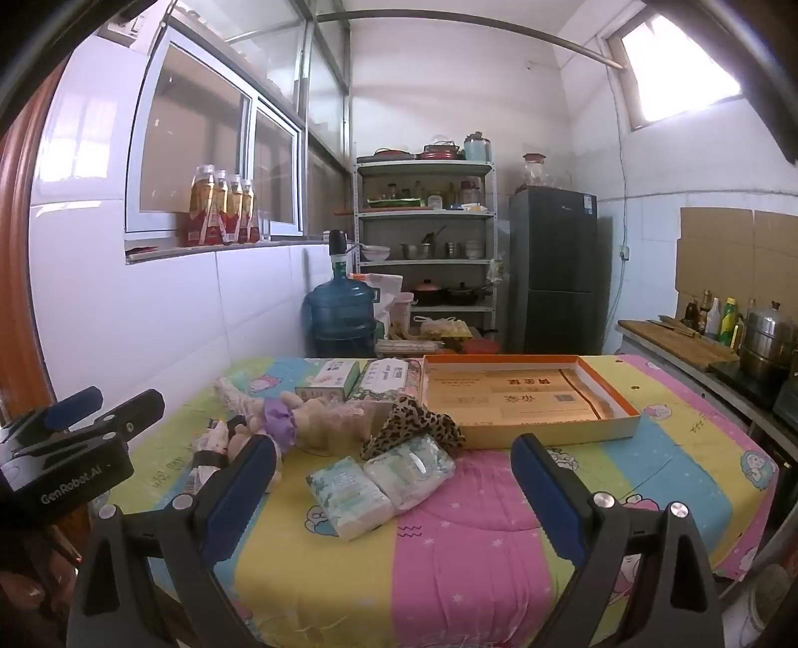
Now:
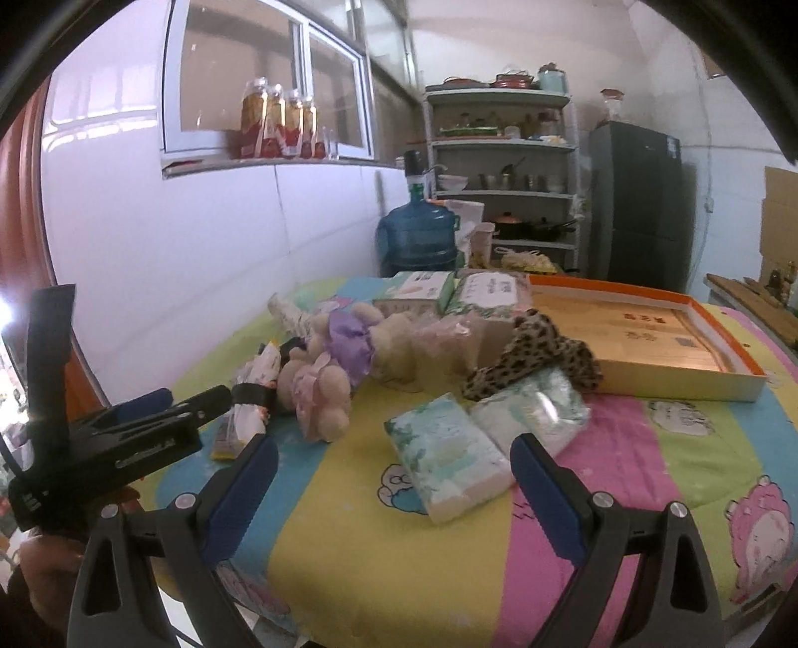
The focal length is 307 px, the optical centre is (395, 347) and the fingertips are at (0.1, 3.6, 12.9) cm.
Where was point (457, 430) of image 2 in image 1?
[353, 480]
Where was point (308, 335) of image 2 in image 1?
[248, 414]
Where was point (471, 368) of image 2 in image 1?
[366, 437]
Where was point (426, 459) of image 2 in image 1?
[332, 499]
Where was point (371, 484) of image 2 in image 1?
[300, 519]
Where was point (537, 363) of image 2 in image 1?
[409, 433]
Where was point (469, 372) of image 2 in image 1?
[365, 440]
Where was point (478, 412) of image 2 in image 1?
[367, 468]
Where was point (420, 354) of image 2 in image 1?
[329, 429]
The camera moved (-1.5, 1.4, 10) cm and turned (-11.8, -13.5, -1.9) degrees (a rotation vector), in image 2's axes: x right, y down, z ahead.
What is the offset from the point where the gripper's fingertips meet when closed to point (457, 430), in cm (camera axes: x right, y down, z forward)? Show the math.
In image 1: (353, 480)
Lens distortion: too large to triangulate
Depth by eye ≈ 17.9 cm
Right of the camera ≈ 3.7 cm
Down from the camera ≈ 5.0 cm
From the fingertips = (right, down, depth) - fingertips = (3.7, 5.0, 17.9) - (0.1, 3.6, 12.9) = (3.6, 1.4, 5.0) cm
Between the fingers? no
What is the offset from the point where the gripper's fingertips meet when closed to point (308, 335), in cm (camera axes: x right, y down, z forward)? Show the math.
In image 1: (248, 414)
Lens distortion: too large to triangulate
Depth by eye ≈ 32.7 cm
Right of the camera ≈ -9.5 cm
Down from the camera ≈ -1.4 cm
From the fingertips = (right, down, depth) - fingertips = (-9.5, -1.4, 32.7) - (0.1, 3.6, 12.9) = (-9.6, -5.0, 19.8) cm
Between the fingers? no
